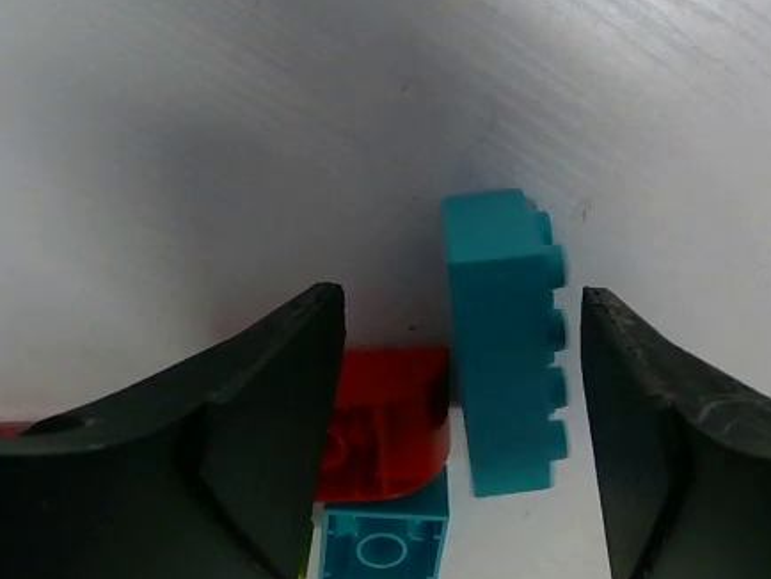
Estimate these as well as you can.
Left or right: which lateral move takes the gripper toward the small blue brick at pixel x=382, y=555?
(A) right
(B) left
Answer:
B
With the light blue brick at pixel x=505, y=350 as the reference, is the red brick at pixel x=382, y=423 to its left or right in the image?
(A) right
(B) left
Answer:
B
The red brick at pixel x=382, y=423 won't move. To reach it, does the small blue brick at pixel x=382, y=555 go up or down in the image?
(A) down
(B) up
Answer:
B
